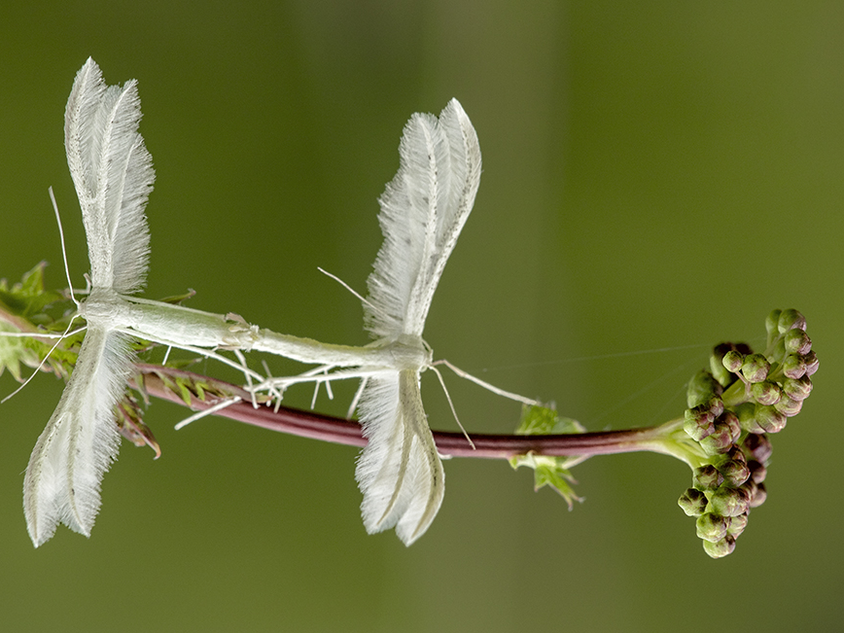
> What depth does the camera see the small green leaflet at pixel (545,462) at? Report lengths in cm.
Roughly 4.3 cm
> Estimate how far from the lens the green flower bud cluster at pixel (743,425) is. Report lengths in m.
Roughly 0.040 m
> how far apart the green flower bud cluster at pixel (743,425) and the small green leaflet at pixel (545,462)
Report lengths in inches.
Roughly 0.4 in
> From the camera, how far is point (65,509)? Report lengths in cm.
Roughly 3.8 cm
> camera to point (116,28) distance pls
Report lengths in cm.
Roughly 6.2 cm
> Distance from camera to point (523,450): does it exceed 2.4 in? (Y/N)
N
